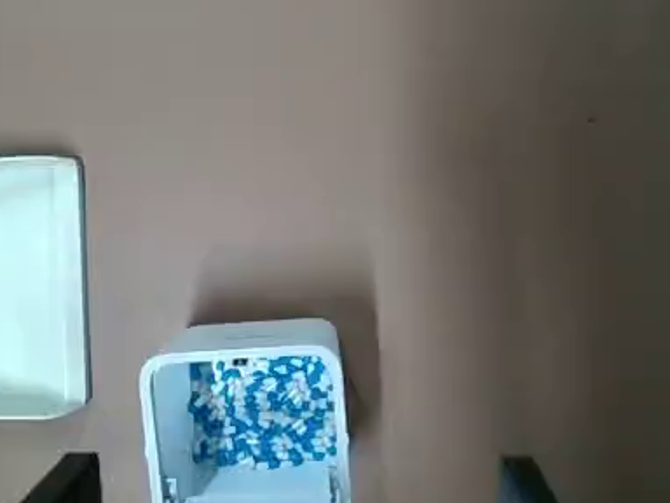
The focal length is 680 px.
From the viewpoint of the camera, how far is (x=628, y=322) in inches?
23.91

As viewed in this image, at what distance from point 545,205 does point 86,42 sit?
0.424 m

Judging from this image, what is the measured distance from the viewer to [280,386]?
60.9 centimetres

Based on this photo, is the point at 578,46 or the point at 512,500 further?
the point at 578,46

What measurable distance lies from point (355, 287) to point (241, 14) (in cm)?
25.6

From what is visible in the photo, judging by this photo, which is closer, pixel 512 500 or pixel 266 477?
pixel 512 500

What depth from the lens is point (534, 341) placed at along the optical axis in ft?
2.002

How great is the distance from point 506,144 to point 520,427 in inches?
10.13

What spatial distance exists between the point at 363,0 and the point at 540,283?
29.2 cm

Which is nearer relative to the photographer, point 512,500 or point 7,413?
point 512,500

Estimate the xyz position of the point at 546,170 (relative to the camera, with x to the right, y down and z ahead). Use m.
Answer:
(0.186, -0.071, 0.592)

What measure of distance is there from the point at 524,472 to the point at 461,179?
48.3cm

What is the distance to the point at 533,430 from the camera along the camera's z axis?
62.0 centimetres

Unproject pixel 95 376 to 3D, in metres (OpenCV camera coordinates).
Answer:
(-0.219, 0.114, 0.619)

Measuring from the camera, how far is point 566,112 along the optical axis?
1.924 ft

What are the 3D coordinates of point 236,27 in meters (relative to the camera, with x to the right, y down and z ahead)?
(-0.085, -0.193, 0.580)

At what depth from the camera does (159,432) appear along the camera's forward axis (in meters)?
0.512

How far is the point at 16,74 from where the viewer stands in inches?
23.12

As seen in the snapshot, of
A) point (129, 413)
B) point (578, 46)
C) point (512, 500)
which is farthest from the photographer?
point (129, 413)

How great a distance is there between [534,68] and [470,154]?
0.092m

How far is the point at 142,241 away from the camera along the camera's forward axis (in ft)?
1.979

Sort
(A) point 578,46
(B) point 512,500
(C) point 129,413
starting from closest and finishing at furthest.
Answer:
(B) point 512,500 → (A) point 578,46 → (C) point 129,413

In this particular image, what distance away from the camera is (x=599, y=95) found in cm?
58.4
